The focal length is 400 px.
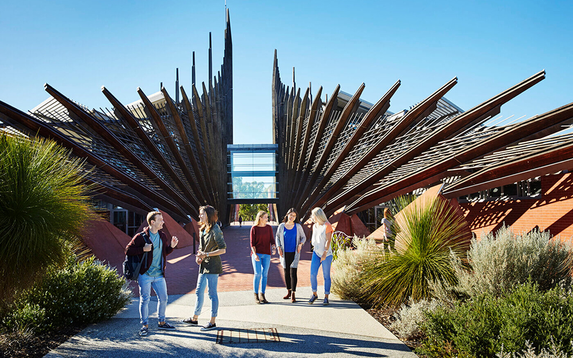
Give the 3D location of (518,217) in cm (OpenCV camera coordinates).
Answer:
(698, 115, 1198)

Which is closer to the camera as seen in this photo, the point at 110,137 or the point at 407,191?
the point at 407,191

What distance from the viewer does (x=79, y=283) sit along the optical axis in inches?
231

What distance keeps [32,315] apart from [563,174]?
1171cm

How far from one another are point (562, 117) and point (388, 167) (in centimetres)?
646

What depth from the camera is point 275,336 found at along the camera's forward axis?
516 cm

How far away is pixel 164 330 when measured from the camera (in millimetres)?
5438

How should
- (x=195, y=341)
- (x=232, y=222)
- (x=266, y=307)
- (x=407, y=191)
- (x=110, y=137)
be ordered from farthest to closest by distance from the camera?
(x=232, y=222) → (x=110, y=137) → (x=407, y=191) → (x=266, y=307) → (x=195, y=341)

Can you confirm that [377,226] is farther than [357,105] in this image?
Yes

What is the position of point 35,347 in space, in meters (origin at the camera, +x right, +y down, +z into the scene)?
(-3.01, 2.02, 4.79)

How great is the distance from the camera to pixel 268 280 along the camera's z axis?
979 centimetres

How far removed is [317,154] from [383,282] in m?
18.5

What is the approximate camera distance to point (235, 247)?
19.5 metres

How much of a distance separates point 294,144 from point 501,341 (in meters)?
24.7

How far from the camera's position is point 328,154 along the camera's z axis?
853 inches

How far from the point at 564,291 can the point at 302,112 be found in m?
21.1

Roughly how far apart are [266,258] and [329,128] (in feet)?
54.9

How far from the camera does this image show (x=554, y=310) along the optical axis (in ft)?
13.0

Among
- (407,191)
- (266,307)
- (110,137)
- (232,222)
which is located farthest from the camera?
(232,222)

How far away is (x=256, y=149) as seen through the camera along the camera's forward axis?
4066cm

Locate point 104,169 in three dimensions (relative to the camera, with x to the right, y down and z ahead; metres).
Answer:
(-7.23, -0.39, 15.84)

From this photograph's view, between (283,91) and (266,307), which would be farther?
(283,91)

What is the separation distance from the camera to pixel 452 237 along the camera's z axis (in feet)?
21.4
